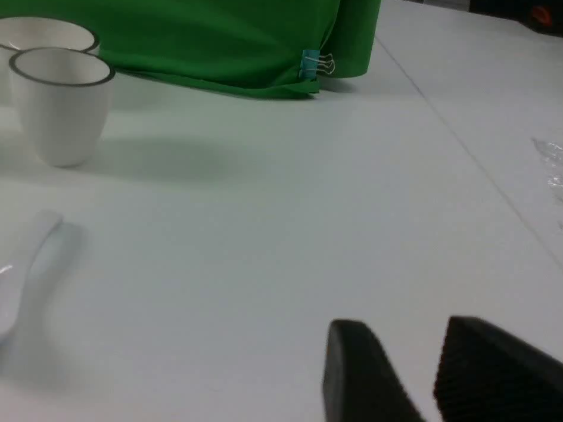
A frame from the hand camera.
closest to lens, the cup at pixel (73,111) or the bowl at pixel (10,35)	the cup
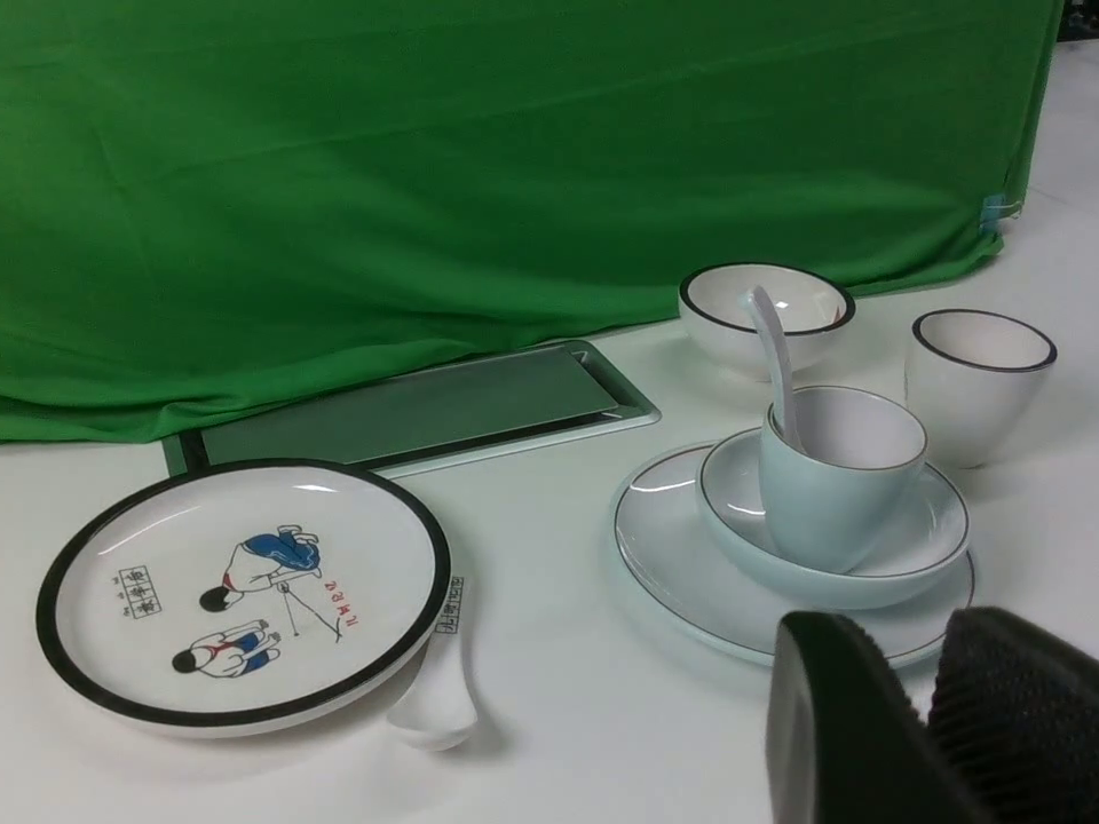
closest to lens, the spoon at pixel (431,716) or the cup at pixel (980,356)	the spoon
